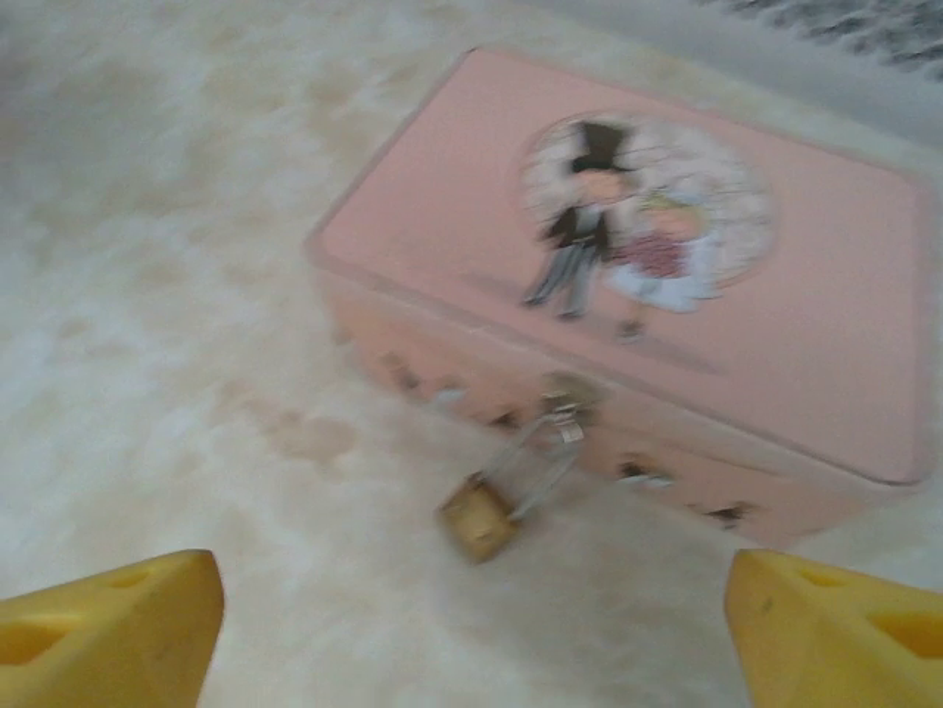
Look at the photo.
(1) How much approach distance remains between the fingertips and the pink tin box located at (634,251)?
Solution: 16.7 centimeters
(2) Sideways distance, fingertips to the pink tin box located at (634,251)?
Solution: right: 6.8 centimeters
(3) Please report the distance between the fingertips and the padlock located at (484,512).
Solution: 15.3 centimeters
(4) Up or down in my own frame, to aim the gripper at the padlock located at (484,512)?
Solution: down
